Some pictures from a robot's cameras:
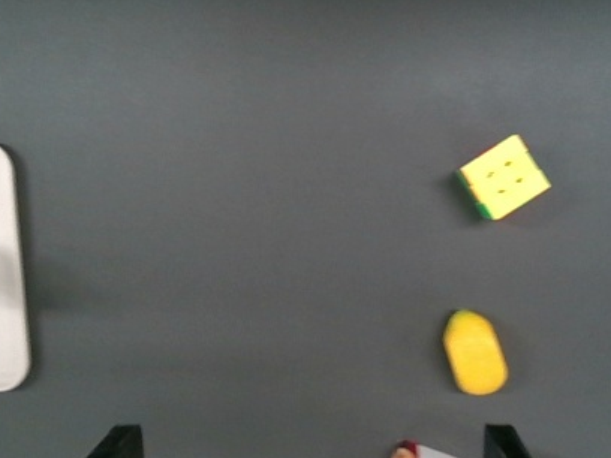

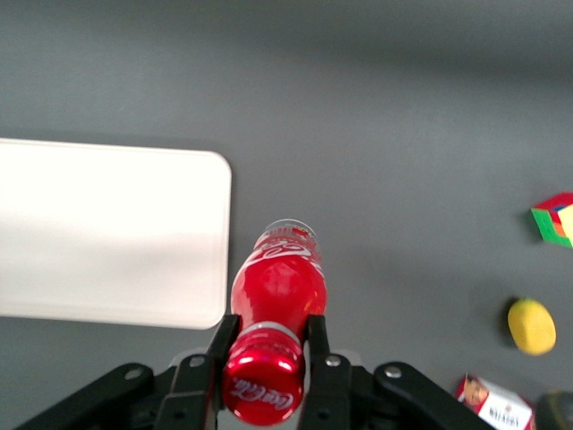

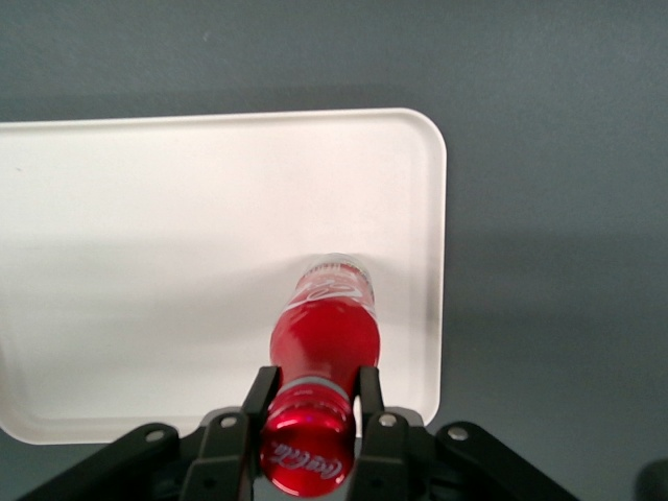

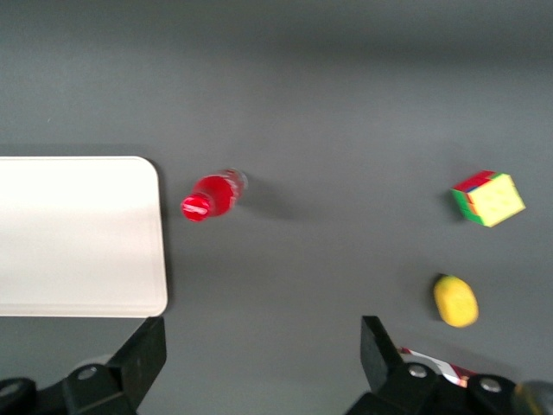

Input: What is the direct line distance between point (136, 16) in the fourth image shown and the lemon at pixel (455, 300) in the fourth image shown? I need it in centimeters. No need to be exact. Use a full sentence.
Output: Point (136, 16) in the fourth image shown and the lemon at pixel (455, 300) in the fourth image shown are 61 cm apart.
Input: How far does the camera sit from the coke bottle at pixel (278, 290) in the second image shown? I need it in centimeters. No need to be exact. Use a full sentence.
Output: The coke bottle at pixel (278, 290) in the second image shown is at a depth of 17 cm.
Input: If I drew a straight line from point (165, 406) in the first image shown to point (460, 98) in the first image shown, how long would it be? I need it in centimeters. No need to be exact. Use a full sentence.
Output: Point (165, 406) in the first image shown and point (460, 98) in the first image shown are 43 cm apart.
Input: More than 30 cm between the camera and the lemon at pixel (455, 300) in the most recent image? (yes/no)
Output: yes
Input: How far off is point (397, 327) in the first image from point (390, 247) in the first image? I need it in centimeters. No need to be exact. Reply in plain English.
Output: Straight-line distance, point (390, 247) in the first image to point (397, 327) in the first image: 8 cm.
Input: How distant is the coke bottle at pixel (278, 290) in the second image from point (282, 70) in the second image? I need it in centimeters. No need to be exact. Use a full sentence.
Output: Taking depth into account, point (282, 70) in the second image and the coke bottle at pixel (278, 290) in the second image are 38 cm apart.
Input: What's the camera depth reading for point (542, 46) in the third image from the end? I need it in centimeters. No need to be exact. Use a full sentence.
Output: Relative to the camera, point (542, 46) in the third image from the end sits at a depth of 47 cm.
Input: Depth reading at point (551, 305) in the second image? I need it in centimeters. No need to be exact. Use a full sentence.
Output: Looking through the camera, point (551, 305) in the second image is about 51 cm away.
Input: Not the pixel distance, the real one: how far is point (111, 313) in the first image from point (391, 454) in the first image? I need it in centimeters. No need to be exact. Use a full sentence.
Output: Point (111, 313) in the first image and point (391, 454) in the first image are 32 cm apart.
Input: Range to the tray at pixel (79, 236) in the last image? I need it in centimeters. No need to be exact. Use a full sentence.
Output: Looking through the camera, the tray at pixel (79, 236) in the last image is about 53 cm away.
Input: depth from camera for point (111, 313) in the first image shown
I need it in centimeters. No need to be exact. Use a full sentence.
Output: Point (111, 313) in the first image shown appears at a camera distance of 60 cm.
